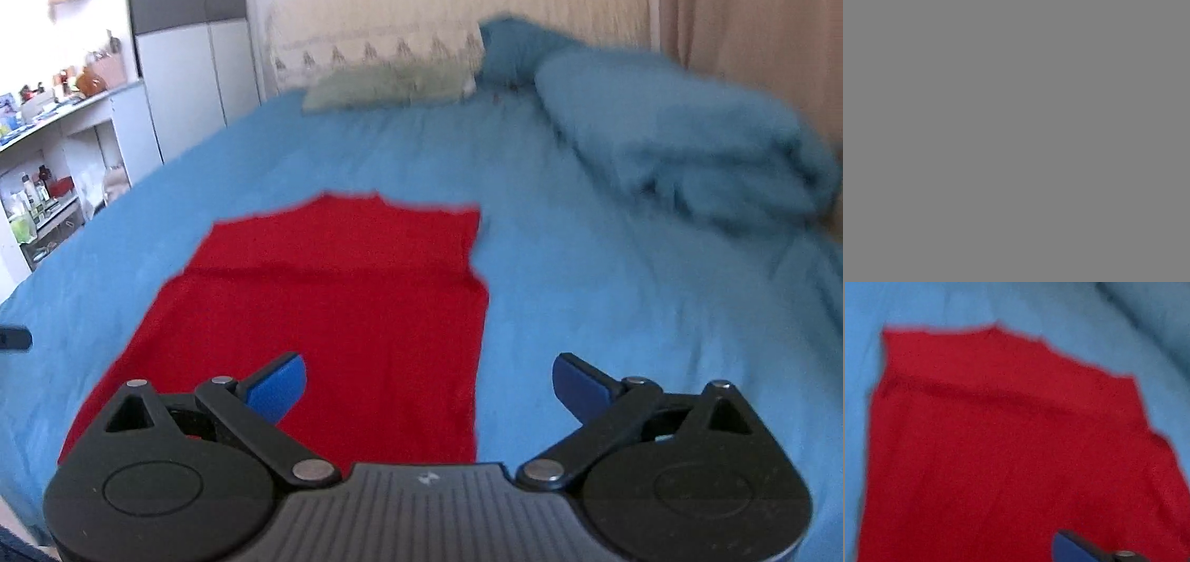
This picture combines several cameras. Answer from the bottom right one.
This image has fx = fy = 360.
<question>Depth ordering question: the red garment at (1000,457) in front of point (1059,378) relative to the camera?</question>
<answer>yes</answer>
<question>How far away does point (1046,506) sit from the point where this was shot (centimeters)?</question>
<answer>34.9 centimeters</answer>
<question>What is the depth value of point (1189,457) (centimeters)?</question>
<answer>55.8 centimeters</answer>
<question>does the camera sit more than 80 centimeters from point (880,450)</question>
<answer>no</answer>
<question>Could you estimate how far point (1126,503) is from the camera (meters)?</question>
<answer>0.396 meters</answer>
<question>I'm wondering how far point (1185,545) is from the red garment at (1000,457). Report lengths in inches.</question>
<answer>10.1 inches</answer>
